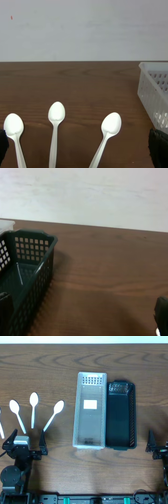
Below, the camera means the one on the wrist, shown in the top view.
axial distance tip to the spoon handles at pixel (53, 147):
12.7 centimeters
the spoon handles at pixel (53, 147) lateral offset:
Left: 4.1 centimeters
